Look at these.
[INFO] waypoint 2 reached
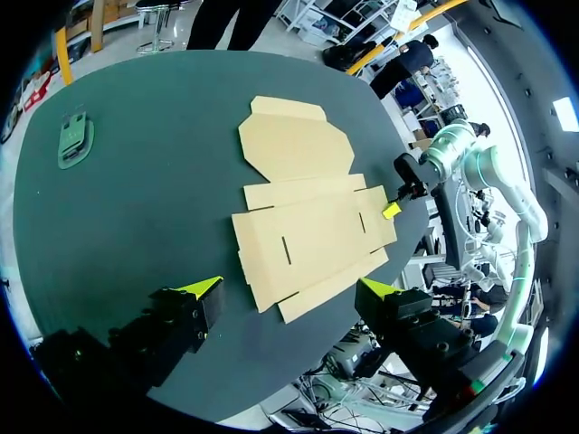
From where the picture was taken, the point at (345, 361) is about 835 millimetres away.
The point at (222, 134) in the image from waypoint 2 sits 272 millimetres from the camera.
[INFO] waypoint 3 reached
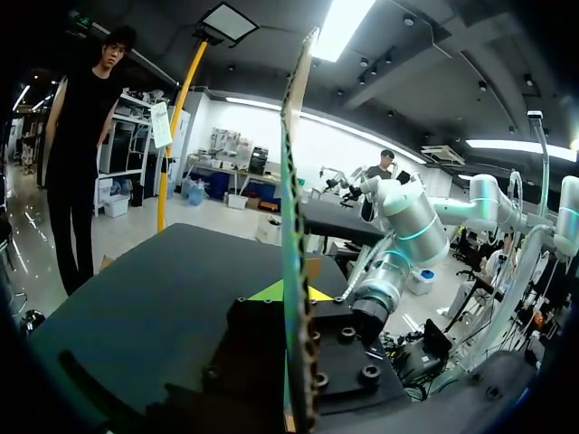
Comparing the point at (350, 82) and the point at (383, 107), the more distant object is the point at (383, 107).
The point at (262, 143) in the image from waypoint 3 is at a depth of 4570 millimetres.
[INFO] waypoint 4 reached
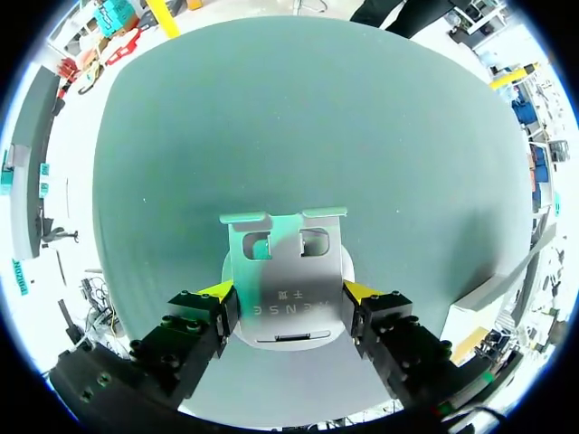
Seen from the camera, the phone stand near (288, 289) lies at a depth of 96 millimetres.
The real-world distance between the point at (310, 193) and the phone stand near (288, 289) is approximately 99 millimetres.
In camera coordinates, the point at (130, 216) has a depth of 157 millimetres.
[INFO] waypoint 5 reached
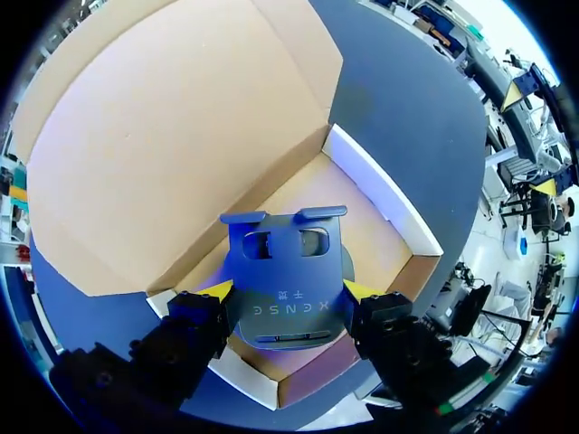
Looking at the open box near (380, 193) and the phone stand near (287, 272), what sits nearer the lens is the phone stand.
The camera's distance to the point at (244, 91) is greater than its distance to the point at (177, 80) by 21 millimetres.
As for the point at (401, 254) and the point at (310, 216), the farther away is the point at (401, 254).
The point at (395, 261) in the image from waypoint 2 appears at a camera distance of 444 millimetres.
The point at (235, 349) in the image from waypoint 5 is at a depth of 134 millimetres.
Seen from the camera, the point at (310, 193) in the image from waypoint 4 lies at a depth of 173 millimetres.
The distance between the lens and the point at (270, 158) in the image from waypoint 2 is 305 millimetres.
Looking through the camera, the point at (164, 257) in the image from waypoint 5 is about 98 millimetres away.
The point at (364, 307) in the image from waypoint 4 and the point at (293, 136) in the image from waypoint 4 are 154 millimetres apart.
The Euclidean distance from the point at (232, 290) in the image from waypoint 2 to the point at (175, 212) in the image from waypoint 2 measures 129 millimetres.
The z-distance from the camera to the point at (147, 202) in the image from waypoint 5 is 82 millimetres.
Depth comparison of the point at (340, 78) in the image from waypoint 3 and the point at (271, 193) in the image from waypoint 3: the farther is the point at (271, 193) in the image from waypoint 3.
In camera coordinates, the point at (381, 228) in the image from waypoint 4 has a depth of 180 millimetres.
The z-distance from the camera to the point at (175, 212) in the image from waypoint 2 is 216 millimetres.
